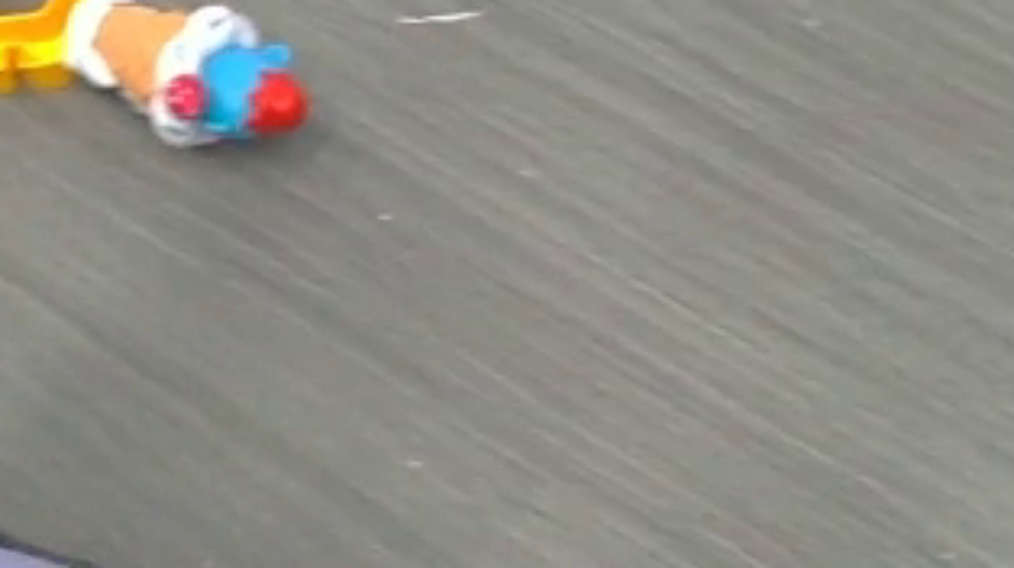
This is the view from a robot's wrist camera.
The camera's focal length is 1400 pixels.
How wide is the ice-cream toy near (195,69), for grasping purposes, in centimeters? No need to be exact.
about 4cm
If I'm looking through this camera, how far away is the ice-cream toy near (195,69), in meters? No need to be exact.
about 0.39m
